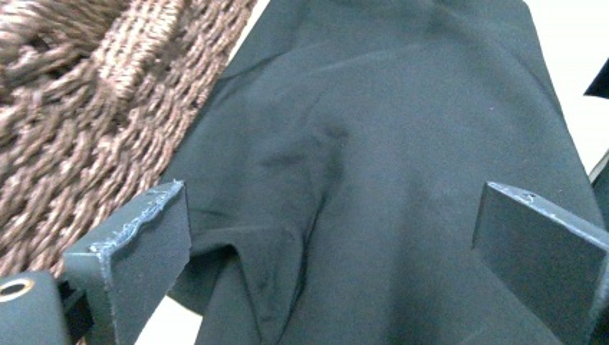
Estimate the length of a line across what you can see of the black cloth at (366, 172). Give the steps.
Real span ≈ 21.3 cm
Endpoints: (167, 172), (583, 172)
Span in pixels = 583 - 167 = 416 px
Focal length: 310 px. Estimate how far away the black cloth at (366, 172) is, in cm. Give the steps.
Depth = focal length * real span / span in pixels = 310 * 21.3 / 416 = 15.9 cm
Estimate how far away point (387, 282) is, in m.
0.136
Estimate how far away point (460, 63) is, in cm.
18.1
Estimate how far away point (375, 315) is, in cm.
13.1
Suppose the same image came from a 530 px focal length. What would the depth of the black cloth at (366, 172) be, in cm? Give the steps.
Depth = focal length * real span / span in pixels = 530 * 21.3 / 416 = 27.1 cm
